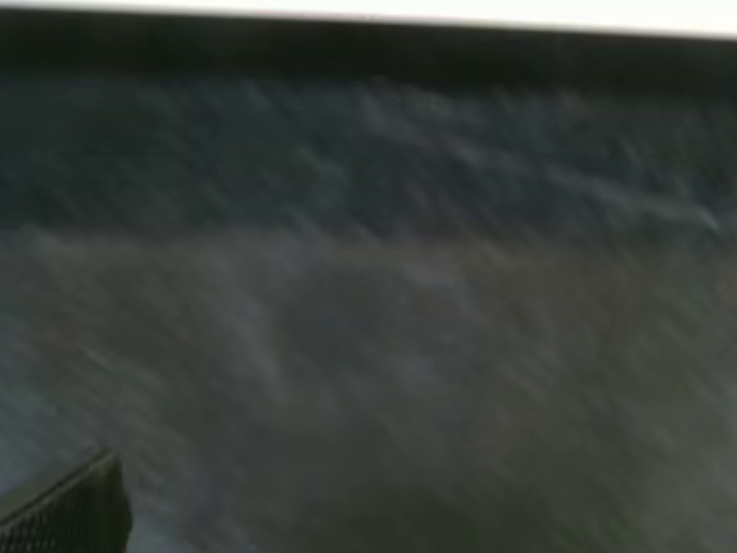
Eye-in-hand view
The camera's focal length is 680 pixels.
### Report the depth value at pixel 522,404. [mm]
238

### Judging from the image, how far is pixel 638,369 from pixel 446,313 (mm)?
74

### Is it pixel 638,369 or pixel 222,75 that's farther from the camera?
pixel 222,75

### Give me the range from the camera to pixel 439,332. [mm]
253

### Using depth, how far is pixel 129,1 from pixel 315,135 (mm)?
97

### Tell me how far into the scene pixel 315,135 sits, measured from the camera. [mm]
298

